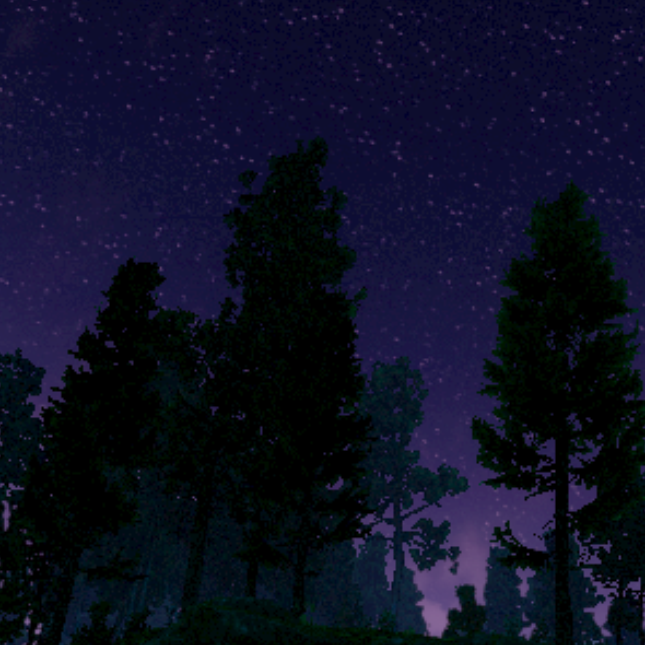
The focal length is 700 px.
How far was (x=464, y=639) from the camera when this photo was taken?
1441 cm

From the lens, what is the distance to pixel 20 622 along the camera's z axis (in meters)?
30.8

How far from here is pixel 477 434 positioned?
2086 cm

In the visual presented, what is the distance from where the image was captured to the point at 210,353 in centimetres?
4886

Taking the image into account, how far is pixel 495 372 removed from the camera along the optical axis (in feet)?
74.0
